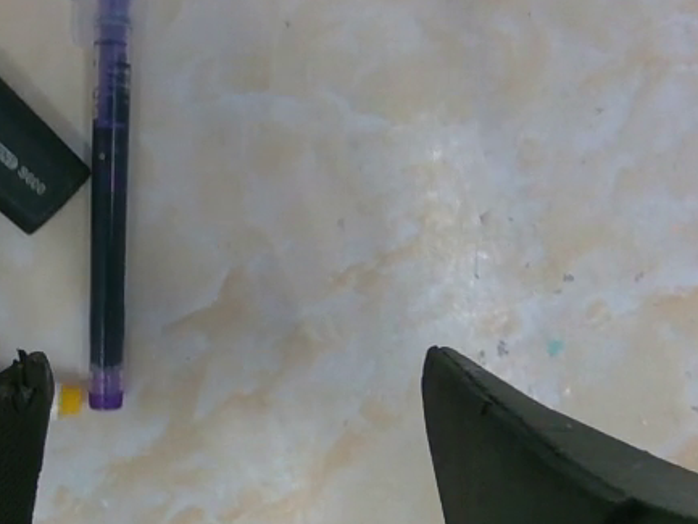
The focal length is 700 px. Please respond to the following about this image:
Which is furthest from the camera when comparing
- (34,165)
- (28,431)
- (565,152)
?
(565,152)

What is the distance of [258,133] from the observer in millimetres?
191

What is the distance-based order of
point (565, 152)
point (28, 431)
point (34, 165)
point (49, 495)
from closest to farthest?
1. point (28, 431)
2. point (34, 165)
3. point (49, 495)
4. point (565, 152)

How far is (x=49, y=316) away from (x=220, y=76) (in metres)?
0.081

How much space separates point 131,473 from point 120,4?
0.427ft

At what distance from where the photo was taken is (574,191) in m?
0.215

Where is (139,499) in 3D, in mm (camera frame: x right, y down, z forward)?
(-61, 69, 193)

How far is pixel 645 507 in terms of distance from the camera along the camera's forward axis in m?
0.074

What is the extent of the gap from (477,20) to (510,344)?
9.3 cm

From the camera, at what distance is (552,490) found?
91 millimetres

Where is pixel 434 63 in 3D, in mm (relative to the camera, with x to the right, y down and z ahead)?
(23, -55, 201)

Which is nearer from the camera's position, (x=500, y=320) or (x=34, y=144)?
(x=34, y=144)

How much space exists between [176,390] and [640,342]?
0.460ft

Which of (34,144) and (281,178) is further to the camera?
(281,178)

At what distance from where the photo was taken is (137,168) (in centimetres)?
18.5

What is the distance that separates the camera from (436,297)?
0.208 m

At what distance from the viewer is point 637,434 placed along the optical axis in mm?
228

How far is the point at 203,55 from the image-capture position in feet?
0.610

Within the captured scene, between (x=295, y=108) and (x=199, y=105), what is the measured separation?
1.05 inches

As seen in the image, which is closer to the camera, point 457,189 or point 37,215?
point 37,215

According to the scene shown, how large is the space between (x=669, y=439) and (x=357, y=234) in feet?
0.390

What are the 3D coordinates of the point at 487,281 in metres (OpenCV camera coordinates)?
(0.039, 0.006, 0.212)

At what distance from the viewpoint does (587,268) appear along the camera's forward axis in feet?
0.717
